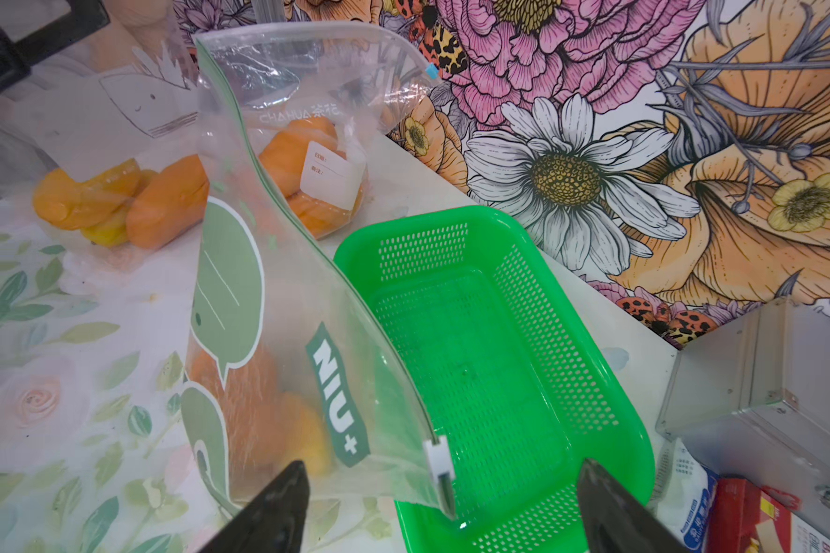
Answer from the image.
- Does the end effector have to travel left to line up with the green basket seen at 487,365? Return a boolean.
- false
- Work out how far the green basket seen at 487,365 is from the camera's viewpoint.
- roughly 43.1 cm
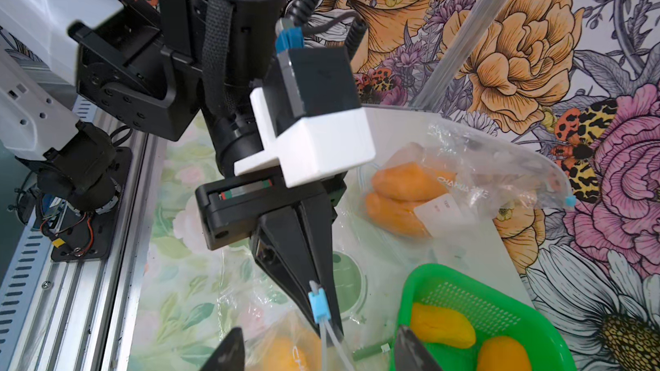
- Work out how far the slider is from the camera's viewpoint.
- roughly 15.3 cm
